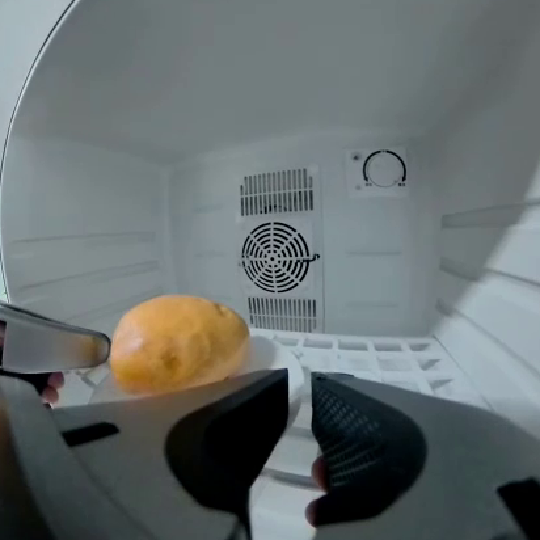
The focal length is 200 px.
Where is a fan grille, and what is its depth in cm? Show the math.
Pixel: (278, 257)
Opposite edges: (250, 231), (301, 282)
Apparent size = √((301 − 250)² + (282 − 231)²) = 72 px
Actual size ≈ 8.1 cm
Distance = focal length × actual size ÷ apparent size = 200 × 8.1 ÷ 72 = 22.5 cm
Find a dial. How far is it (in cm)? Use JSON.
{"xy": [383, 168], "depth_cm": 18.3}
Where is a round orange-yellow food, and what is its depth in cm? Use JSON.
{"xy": [181, 341], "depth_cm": 9.3}
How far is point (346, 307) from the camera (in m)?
0.22
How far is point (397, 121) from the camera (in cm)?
15.2
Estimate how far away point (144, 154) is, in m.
0.18
